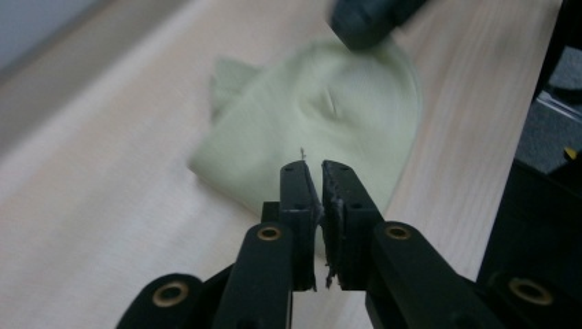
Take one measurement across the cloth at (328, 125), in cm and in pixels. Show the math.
Actual span ≈ 9.6 cm
Opposite edges: (213, 128), (418, 123)
Apparent span = √((418 − 213)² + (128 − 123)²) = 205 px
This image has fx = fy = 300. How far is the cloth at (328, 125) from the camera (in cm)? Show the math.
Depth = focal length × actual span ÷ apparent span = 300 × 9.6 ÷ 205 = 14.0 cm
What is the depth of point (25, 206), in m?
0.128
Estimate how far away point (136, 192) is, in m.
0.135
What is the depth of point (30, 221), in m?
0.126
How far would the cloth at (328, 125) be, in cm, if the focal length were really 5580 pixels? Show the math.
Depth = focal length × actual span ÷ apparent span = 5580 × 9.6 ÷ 205 = 261.3 cm
